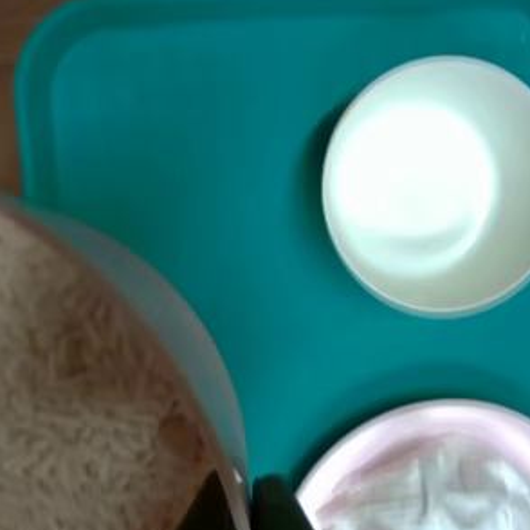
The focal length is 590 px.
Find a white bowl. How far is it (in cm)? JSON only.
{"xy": [447, 173], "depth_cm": 31.6}
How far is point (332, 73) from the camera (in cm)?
31.2
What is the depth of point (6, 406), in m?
0.13
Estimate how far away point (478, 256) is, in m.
0.31
